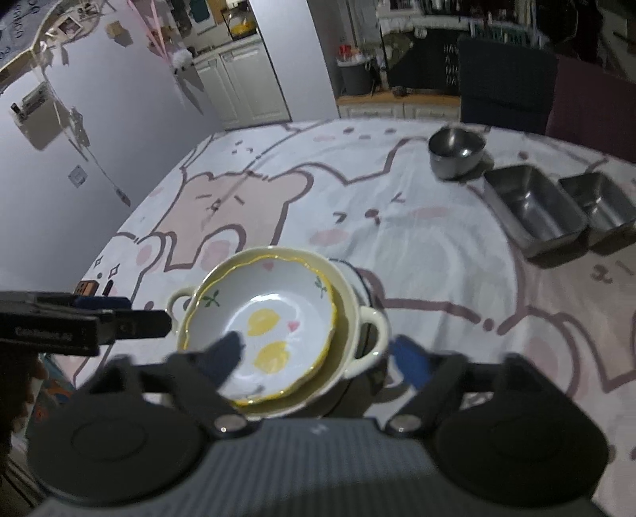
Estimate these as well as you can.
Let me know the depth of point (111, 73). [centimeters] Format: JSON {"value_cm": 65.0}
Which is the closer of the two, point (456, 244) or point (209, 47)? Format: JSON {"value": "point (456, 244)"}
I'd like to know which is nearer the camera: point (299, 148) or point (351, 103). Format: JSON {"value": "point (299, 148)"}
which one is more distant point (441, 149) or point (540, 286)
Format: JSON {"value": "point (441, 149)"}
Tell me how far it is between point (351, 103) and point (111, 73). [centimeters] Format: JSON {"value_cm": 174.9}
